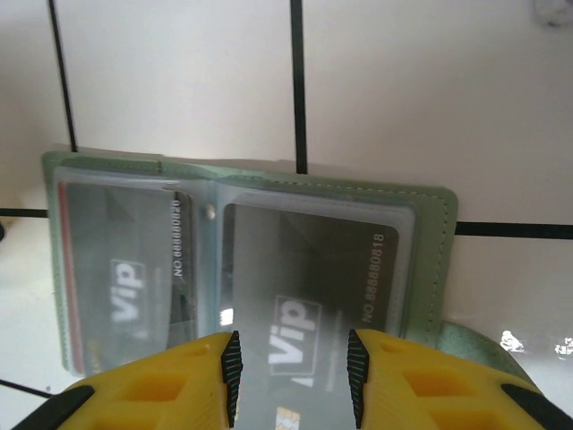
Assess if the red card near [68, 269] is at a larger distance from the camera than point [185, 203]. yes
For the log: distance between the red card near [68, 269] and the dark grey card near [313, 260] (cm)? 10.5 centimeters
Give the depth of the dark grey card near [313, 260] relative to the camera. In cm, please. 10.8 centimeters
